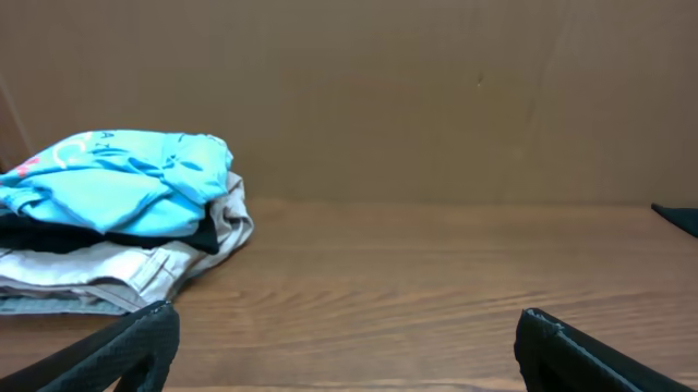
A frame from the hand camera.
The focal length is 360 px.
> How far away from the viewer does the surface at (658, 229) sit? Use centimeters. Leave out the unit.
61.0
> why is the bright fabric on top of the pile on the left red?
it's not red, it's light blue
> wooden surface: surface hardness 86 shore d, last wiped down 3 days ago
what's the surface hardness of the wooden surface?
the wooden surface has a hardness of 86 shore d.
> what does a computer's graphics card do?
it handles drawing images and video so they can be shown on a screen.
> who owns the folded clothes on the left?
can't tell from the photo
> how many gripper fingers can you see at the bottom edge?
two
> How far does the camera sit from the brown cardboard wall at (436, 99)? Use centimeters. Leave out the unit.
56.7
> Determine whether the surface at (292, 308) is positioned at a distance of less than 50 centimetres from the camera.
yes
